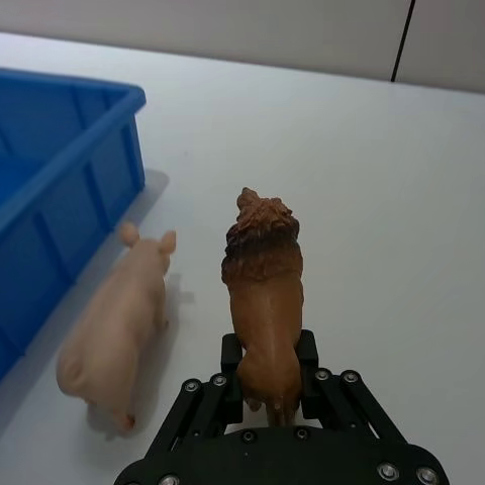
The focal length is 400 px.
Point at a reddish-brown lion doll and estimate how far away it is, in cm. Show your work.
Position in the image: (262, 292)
Edge pixels: (230, 307), (302, 305)
Apparent size = √((302 - 230)² + (307 - 305)²) = 72 px
Real size ≈ 2.8 cm
Distance = focal length · real size / apparent size = 400 · 2.8 / 72 = 15.6 cm
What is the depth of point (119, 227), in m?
0.27
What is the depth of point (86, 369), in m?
0.14
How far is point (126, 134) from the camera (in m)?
0.26
